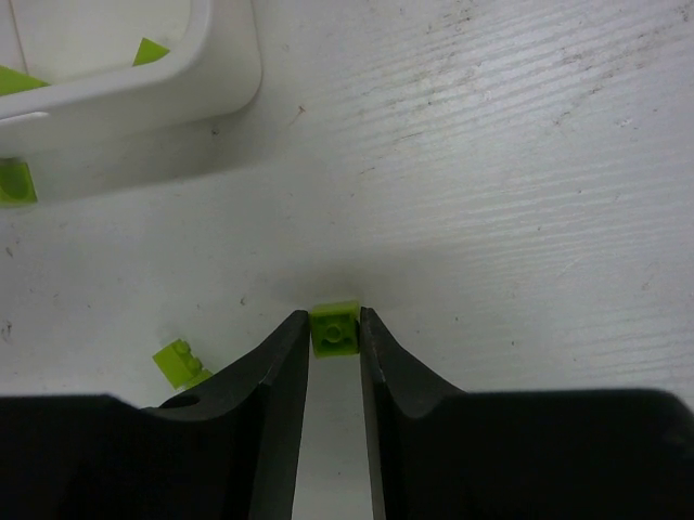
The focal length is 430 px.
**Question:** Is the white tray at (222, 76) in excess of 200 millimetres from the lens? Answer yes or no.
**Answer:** No

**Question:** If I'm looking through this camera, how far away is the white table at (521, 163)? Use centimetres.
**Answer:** 13.8 centimetres

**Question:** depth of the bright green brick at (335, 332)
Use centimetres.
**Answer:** 14.7 centimetres

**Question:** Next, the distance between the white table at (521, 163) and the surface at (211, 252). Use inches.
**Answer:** 4.4 inches

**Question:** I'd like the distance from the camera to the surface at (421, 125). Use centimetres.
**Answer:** 14.1 centimetres

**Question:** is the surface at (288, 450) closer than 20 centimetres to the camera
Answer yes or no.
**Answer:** Yes

